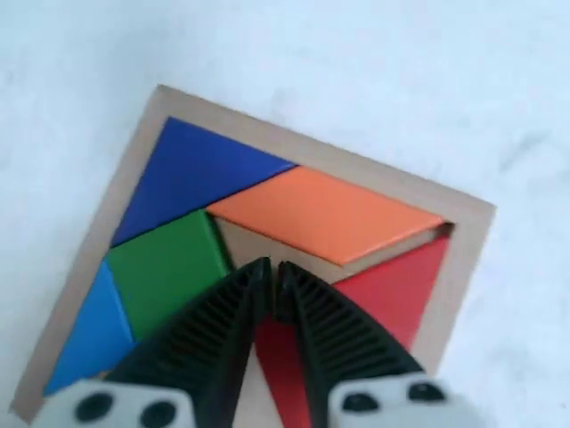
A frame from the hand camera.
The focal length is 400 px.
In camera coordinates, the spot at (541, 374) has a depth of 12.1 cm.
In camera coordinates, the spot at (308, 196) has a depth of 12.5 cm.
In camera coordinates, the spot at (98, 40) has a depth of 14.7 cm.
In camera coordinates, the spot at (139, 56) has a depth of 14.4 cm.
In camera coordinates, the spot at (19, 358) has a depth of 13.7 cm.
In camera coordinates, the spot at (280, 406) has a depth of 12.6 cm.
